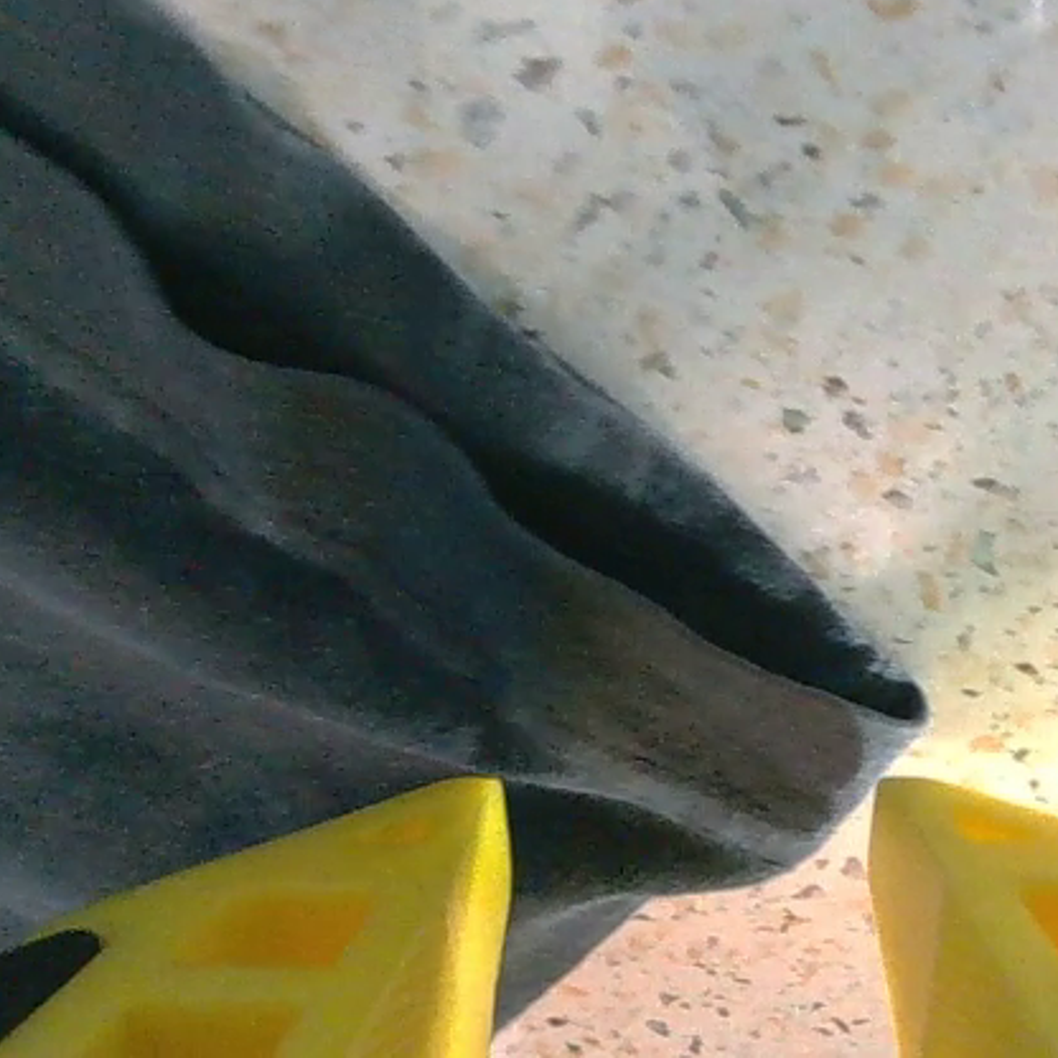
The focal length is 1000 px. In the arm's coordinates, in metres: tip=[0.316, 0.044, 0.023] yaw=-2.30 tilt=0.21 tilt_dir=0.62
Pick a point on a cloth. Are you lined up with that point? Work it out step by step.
Cloth: pixel (247, 542)
Where the gripper would land: (694, 800)
Offset right in the picture ≈ -0.045 m
Offset up in the picture ≈ 0.022 m
Picture right, in the arm's axes = (cos(yaw), sin(yaw)) = (cos(-2.30), sin(-2.30)) = (-0.666, -0.746)
Picture up, in the arm's axes = (-sin(yaw), cos(yaw)) = (0.746, -0.666)
Move = offset right · picture right + offset up · picture up = -0.045 · (-0.666, -0.746) + 0.022 · (0.746, -0.666) = (0.046, 0.019) m
Target = tip + move = (0.316, 0.044) + (0.046, 0.019) = (0.362, 0.063) m
Length of the move = √(0.046² + 0.019²) = 0.050 m
Lined up (within 0.02 m)? 0.050 ≥ 0.02, so no
